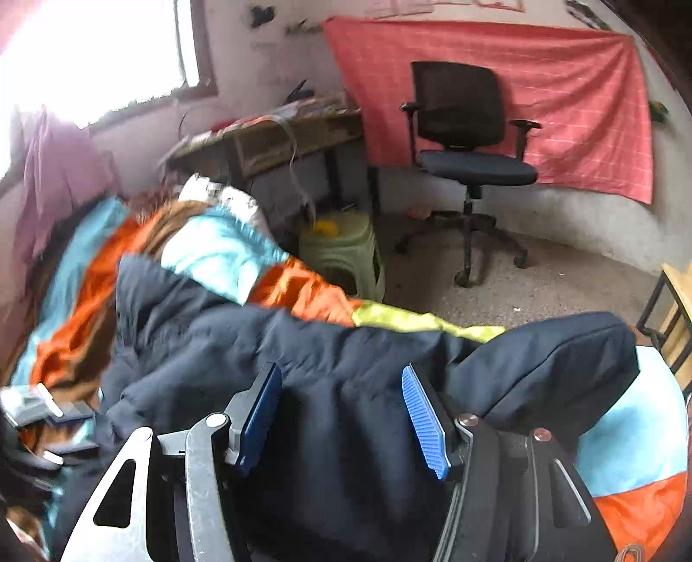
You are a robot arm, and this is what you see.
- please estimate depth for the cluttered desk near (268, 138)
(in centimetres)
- about 72.1 cm
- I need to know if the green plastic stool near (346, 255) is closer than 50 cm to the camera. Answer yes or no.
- no
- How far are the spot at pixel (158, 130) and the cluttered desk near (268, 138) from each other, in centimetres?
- about 45.2 cm
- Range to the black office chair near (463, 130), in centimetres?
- about 97.5 cm
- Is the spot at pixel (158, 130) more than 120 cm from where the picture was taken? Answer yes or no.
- no
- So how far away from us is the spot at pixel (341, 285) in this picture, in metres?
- about 0.896 m
